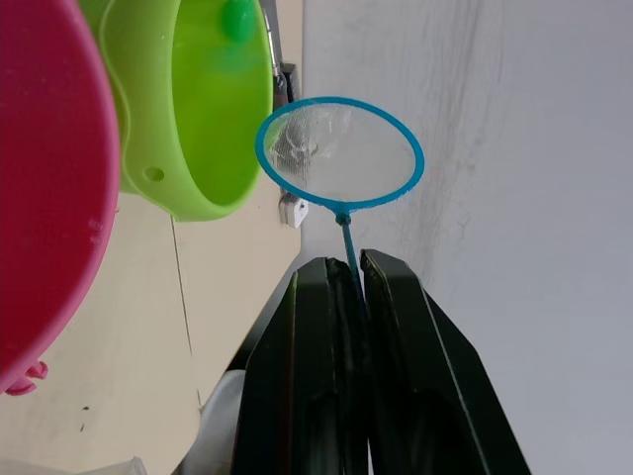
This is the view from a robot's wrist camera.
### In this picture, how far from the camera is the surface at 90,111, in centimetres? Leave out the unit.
12.4

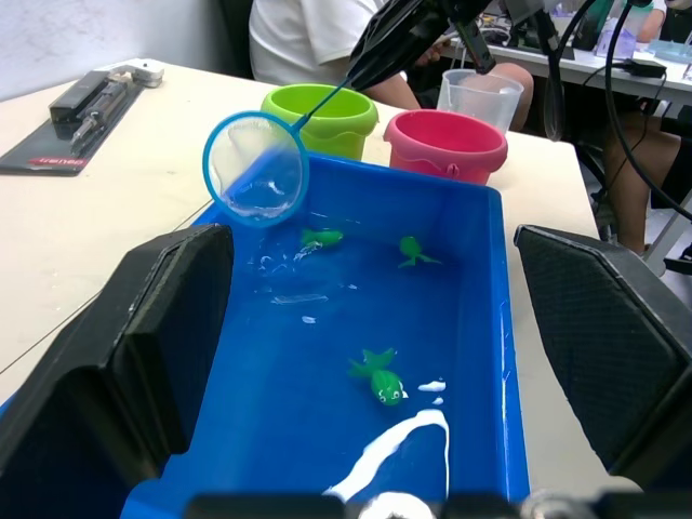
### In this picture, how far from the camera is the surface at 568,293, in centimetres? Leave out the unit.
7.7

